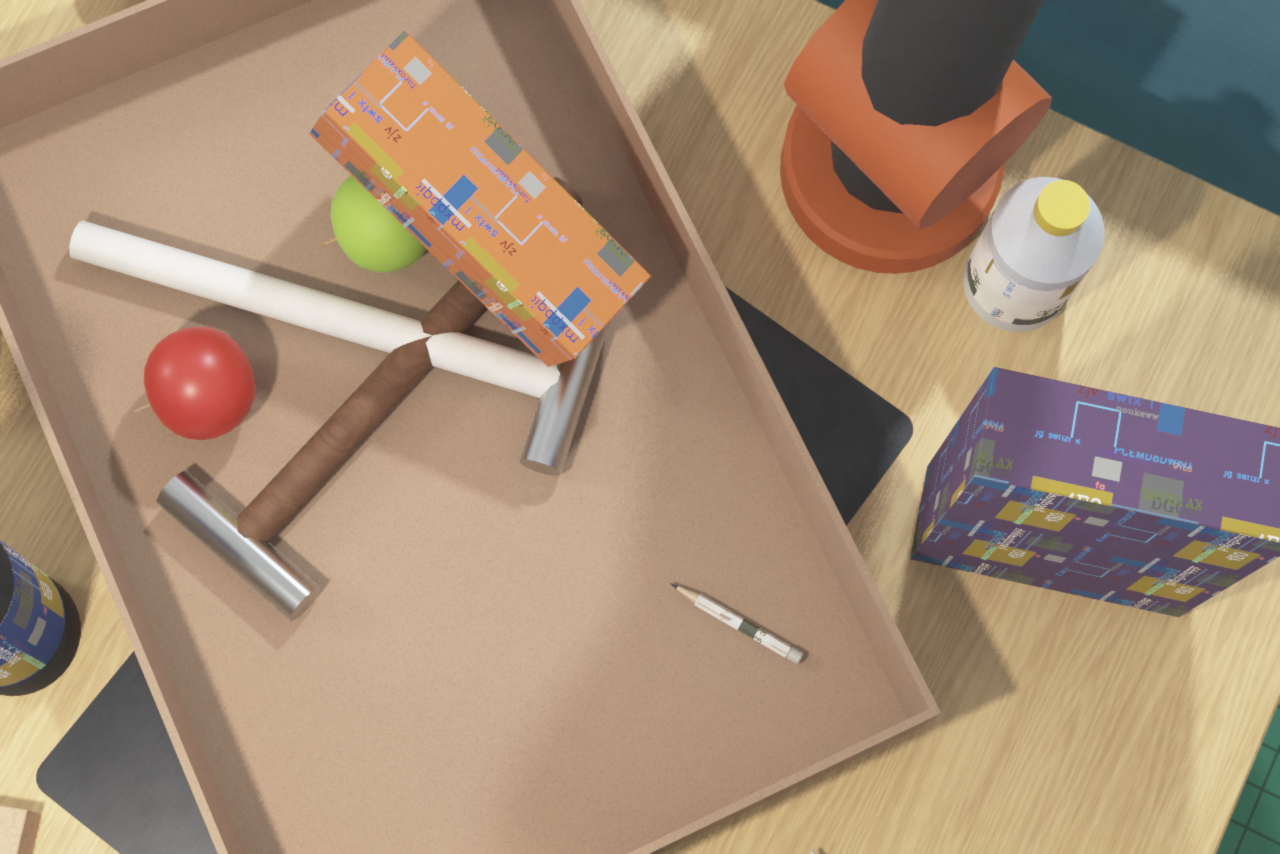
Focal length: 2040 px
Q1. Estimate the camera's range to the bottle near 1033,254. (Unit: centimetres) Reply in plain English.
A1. That's 120 cm.

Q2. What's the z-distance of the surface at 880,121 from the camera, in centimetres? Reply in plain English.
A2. 117 cm, roughly.

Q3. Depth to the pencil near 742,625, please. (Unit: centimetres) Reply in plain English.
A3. Its depth is about 123 cm.

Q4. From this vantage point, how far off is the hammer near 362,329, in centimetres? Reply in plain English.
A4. 126 cm or so.

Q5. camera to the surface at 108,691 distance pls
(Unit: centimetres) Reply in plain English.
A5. It's 122 cm away.

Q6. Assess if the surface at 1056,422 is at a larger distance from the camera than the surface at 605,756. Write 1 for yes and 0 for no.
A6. 0

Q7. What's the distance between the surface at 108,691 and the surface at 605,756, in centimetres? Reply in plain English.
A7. 30 cm or so.

